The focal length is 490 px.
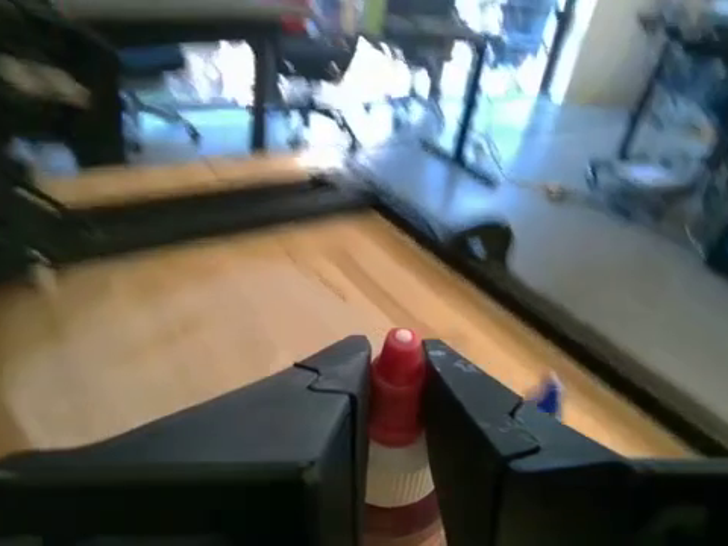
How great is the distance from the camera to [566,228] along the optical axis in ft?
8.403

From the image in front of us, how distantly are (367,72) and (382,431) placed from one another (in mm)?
3795

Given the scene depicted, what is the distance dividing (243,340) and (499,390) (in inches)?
10.86

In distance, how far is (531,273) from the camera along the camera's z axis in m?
2.135

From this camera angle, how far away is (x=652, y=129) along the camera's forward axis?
11.340ft

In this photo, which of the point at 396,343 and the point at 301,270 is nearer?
the point at 396,343

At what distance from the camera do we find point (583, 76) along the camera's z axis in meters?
4.622

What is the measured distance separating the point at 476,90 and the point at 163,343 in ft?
10.038

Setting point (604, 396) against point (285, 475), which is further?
point (604, 396)

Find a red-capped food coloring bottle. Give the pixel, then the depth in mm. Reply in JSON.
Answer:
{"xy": [395, 408], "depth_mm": 93}

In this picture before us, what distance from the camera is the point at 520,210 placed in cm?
270.3

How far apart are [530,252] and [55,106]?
2261 mm

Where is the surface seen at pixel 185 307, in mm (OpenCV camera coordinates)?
(-130, 25, 354)

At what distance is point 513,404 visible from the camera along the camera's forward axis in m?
0.073

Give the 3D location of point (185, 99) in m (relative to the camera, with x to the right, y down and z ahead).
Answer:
(-1.122, -1.093, 3.051)

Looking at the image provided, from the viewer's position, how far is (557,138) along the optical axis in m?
3.955

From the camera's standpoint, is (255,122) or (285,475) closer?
(285,475)

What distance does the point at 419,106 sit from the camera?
12.664 feet
